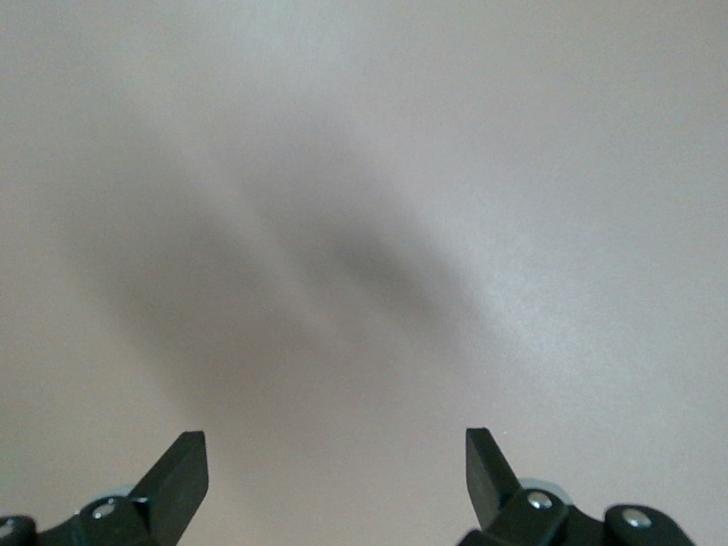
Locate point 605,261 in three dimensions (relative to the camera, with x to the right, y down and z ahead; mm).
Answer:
(190, -11, 348)

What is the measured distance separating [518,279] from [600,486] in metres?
0.178

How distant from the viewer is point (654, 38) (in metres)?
0.340

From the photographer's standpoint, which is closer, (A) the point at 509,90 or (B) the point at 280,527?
(A) the point at 509,90

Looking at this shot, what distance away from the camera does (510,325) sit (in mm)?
363

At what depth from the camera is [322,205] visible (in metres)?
0.394

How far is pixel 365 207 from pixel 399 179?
0.038m

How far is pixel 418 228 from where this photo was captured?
1.238ft

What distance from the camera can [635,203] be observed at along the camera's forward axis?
1.127 ft

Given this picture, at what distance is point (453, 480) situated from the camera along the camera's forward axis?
1.226ft

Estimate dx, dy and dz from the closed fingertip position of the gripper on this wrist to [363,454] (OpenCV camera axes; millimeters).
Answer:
(8, 99, 225)

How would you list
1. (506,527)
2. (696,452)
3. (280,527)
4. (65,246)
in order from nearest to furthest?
(506,527), (696,452), (280,527), (65,246)

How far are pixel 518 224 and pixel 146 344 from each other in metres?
0.365

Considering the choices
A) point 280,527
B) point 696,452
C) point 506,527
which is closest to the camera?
point 506,527

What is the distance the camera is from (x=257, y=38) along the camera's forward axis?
1.327ft

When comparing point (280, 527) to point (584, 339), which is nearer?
point (584, 339)

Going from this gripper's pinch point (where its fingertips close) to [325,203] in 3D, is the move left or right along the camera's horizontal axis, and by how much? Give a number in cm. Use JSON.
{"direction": "left", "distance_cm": 2.6}

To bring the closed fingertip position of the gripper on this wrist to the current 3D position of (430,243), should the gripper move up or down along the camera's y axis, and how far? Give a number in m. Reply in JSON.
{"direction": "up", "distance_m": 0.086}

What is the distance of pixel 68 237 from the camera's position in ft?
1.466

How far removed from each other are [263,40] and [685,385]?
0.461 metres

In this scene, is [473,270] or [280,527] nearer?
[473,270]

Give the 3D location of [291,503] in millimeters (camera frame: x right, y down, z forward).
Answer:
(-69, 210, 403)

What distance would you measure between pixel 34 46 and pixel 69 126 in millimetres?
95

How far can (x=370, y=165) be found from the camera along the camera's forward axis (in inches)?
15.15

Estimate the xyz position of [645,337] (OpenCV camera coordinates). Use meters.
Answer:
(0.219, 0.049, 0.343)

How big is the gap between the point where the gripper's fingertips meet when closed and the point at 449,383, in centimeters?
22.7

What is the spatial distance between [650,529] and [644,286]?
30.1 cm
